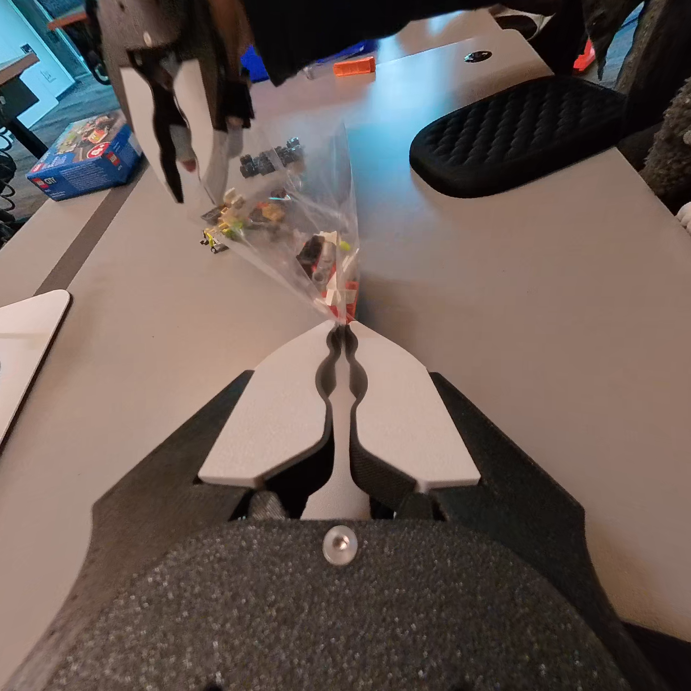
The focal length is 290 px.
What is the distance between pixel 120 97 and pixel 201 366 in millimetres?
227

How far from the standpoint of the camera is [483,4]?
0.279 m

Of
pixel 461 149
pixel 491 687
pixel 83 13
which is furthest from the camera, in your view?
pixel 83 13

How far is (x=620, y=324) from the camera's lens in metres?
0.178

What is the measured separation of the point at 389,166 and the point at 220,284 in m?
0.222

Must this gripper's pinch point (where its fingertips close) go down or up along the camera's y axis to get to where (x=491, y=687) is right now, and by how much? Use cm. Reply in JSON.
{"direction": "down", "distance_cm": 5.2}

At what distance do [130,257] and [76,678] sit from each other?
401 millimetres

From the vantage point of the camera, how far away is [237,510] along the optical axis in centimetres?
5.8

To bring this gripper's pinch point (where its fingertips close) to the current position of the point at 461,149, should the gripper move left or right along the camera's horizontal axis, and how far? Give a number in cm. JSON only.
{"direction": "right", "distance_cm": 11.0}

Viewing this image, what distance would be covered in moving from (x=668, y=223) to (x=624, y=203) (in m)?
0.032

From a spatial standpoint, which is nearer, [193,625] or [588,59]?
[193,625]

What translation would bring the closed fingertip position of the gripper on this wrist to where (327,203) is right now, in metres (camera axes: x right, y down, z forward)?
(-0.017, -0.138, 0.159)

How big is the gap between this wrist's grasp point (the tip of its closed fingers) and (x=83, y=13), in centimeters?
346.4

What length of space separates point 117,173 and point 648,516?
26.06 inches

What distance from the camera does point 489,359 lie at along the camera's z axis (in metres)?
0.185

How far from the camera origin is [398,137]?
0.345 m

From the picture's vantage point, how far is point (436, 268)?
0.762ft

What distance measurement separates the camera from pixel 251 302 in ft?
0.845

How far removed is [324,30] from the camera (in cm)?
25.2

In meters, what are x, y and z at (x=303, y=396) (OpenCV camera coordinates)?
(-0.012, 0.015, 0.085)

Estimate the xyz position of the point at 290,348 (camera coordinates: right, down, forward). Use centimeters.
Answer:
(-2.0, 0.1, 10.5)

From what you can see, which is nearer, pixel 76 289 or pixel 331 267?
pixel 331 267

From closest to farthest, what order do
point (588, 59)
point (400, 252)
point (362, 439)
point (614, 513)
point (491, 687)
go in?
point (491, 687) → point (362, 439) → point (614, 513) → point (400, 252) → point (588, 59)

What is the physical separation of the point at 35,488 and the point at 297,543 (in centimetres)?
27.3

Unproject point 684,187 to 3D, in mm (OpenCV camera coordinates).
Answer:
(235, -109, 201)

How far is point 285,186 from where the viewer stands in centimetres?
32.7

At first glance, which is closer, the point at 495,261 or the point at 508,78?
the point at 495,261
